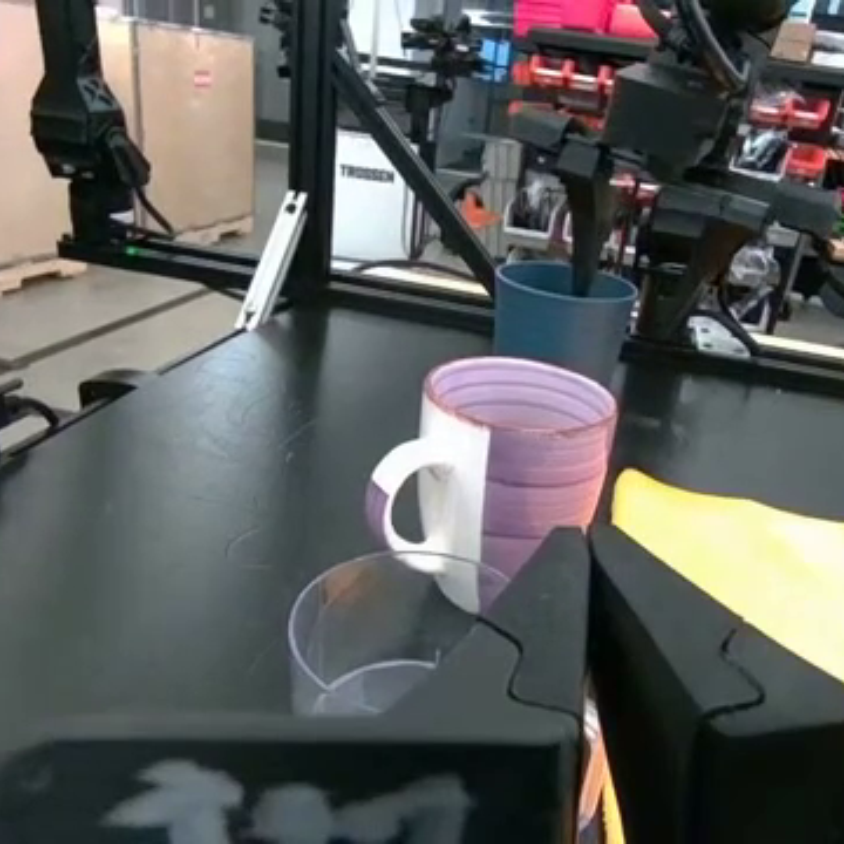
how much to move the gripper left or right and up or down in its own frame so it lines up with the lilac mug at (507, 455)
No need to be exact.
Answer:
1 cm to the left / 6 cm down
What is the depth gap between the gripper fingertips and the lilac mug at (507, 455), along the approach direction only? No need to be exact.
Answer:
18 cm
